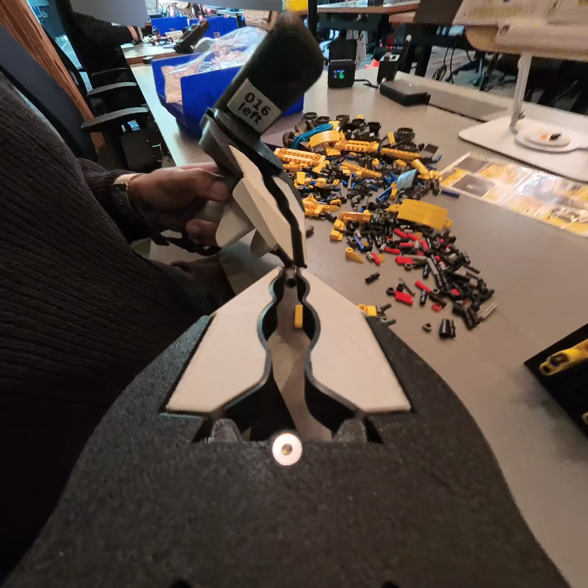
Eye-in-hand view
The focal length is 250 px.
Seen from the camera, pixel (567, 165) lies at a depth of 36.8 centimetres.
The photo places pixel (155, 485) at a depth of 4.7 centimetres.
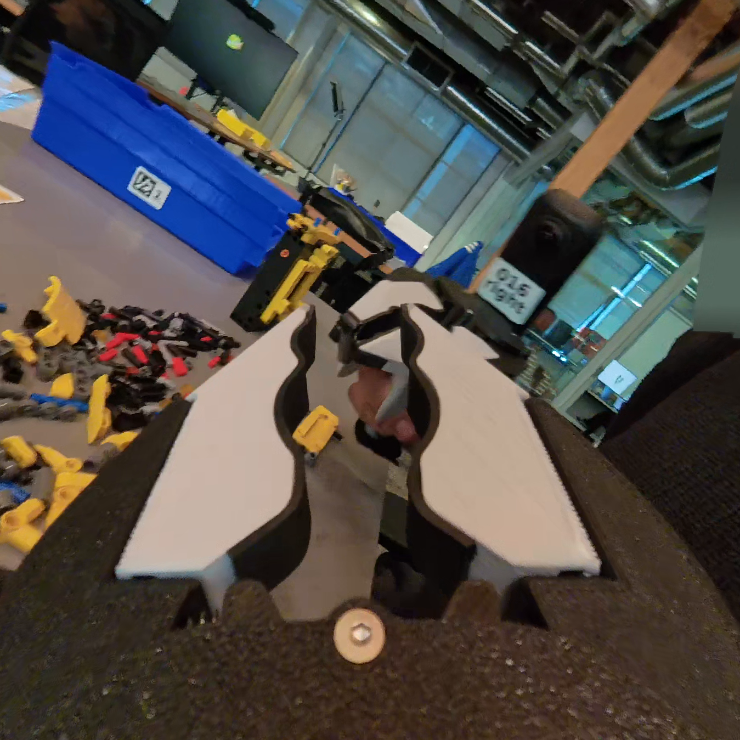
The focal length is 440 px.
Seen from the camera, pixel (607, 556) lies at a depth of 6.6 centimetres.
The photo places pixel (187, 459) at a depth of 7.9 centimetres.
